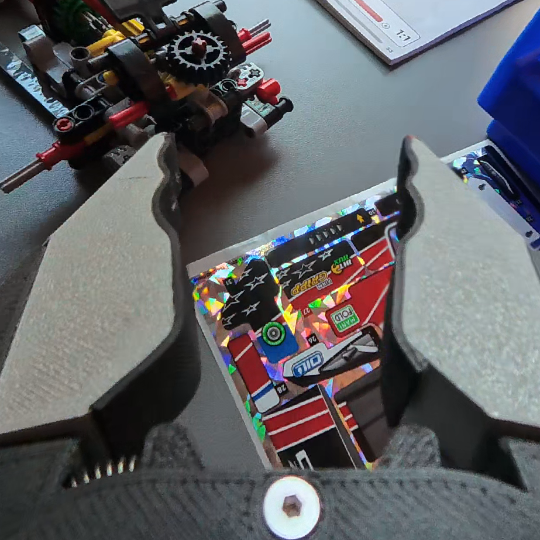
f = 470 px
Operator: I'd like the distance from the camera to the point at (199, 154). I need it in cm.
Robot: about 17.9 centimetres
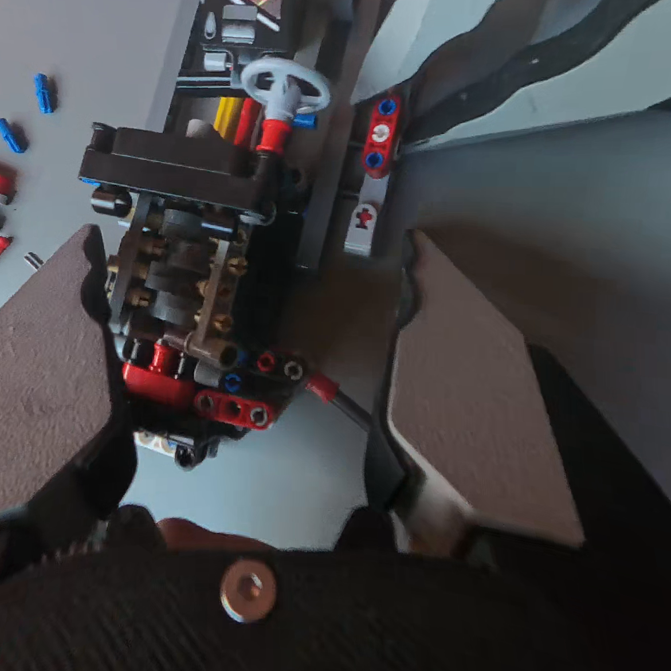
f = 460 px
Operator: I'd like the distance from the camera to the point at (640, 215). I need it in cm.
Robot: about 15.1 centimetres
